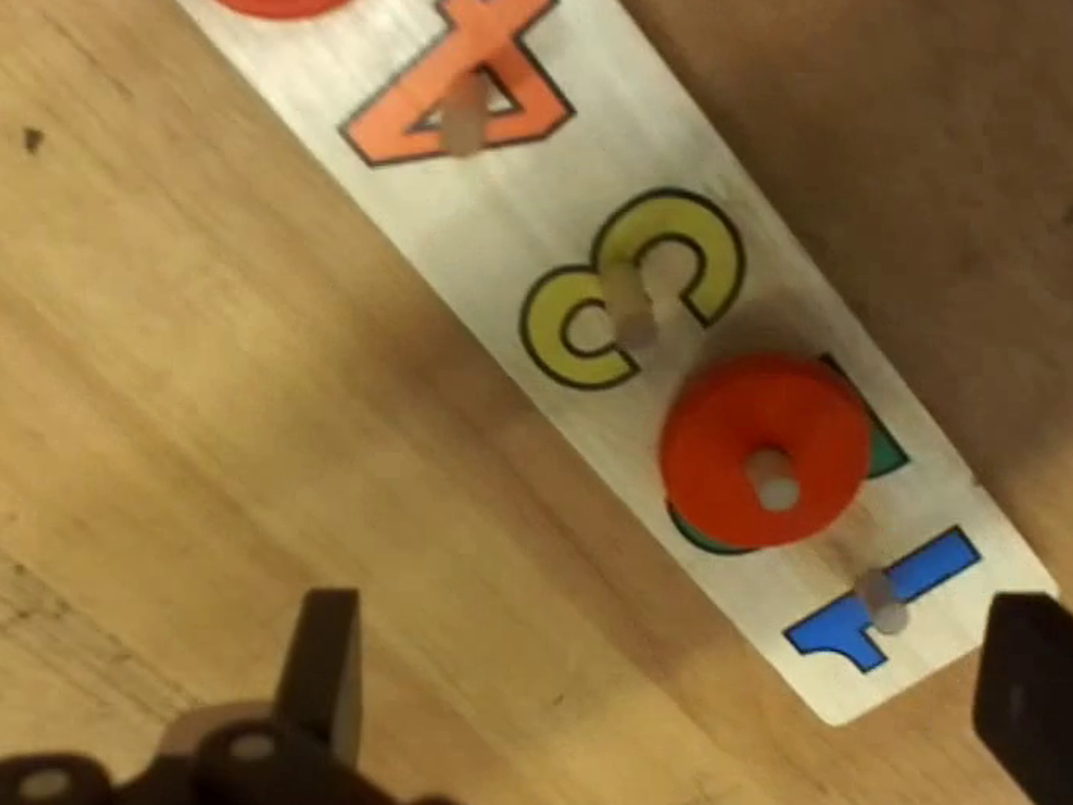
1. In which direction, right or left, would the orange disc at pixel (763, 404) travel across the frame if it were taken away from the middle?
Right
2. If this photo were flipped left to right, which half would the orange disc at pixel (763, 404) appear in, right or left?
Left
